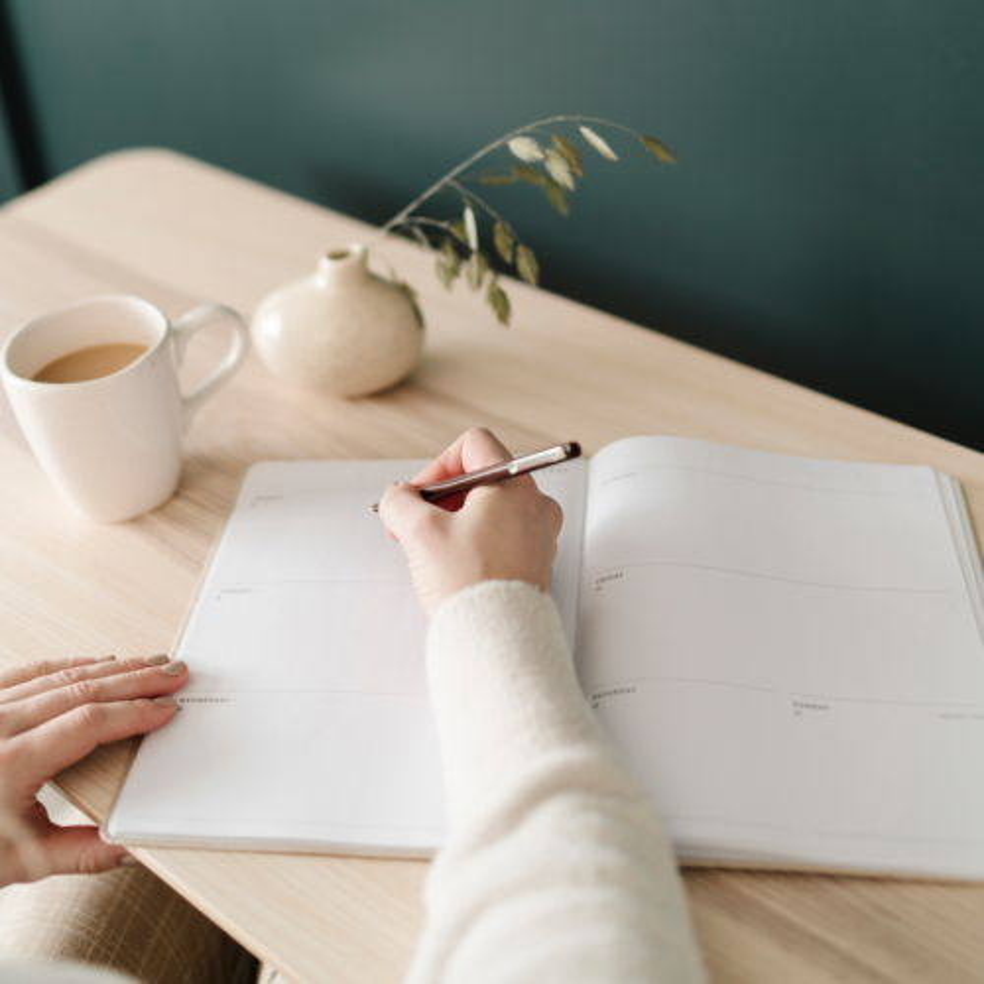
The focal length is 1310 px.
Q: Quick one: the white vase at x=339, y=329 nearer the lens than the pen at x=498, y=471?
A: No.
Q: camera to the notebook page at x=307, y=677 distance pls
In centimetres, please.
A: 66.3cm.
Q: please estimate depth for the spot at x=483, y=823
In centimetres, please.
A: 54.9cm.
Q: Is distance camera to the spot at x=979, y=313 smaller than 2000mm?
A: Yes.
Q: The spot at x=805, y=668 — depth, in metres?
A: 0.646m.
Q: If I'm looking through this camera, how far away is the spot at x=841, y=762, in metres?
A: 0.611m.
